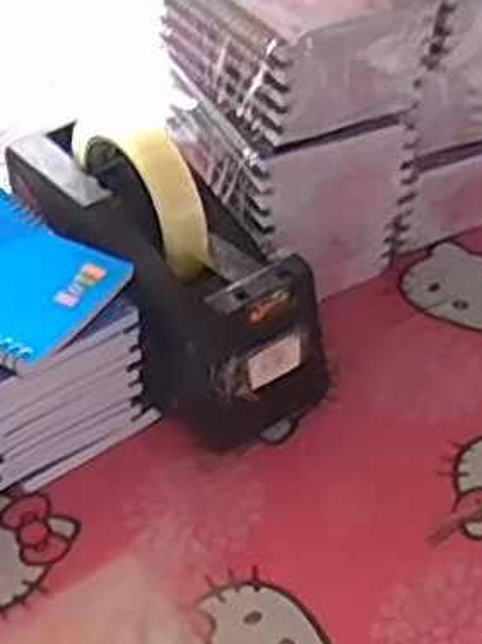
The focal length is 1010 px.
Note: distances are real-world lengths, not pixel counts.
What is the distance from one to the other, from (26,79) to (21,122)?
5.1 centimetres

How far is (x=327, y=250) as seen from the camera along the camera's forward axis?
1.884ft

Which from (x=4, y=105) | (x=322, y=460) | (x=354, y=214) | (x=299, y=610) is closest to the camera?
(x=299, y=610)

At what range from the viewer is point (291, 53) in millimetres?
482

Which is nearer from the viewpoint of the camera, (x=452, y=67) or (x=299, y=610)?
(x=299, y=610)

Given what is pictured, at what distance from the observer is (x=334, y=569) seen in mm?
468

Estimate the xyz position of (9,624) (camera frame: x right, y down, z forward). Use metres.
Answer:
(-0.104, 0.136, 0.444)

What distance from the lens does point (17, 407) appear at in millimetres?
465

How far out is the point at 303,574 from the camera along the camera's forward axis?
1.524 feet

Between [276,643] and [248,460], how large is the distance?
0.334ft

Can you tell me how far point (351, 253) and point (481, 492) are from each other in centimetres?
15.9

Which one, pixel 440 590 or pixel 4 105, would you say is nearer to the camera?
pixel 440 590

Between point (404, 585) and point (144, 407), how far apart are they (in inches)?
6.20

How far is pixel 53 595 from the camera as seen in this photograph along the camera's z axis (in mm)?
455

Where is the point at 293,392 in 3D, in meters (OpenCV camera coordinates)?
(0.026, 0.036, 0.516)

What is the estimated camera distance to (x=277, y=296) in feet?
1.567

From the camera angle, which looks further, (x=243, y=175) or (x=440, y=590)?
(x=243, y=175)

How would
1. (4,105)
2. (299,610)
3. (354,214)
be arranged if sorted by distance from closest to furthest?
(299,610), (354,214), (4,105)

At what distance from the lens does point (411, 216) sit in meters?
0.609

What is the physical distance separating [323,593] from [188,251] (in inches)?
6.96

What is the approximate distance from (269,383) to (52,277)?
11.9 centimetres

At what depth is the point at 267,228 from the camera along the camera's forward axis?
53.5 centimetres

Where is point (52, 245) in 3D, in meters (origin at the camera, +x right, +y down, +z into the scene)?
(-0.096, -0.039, 0.509)
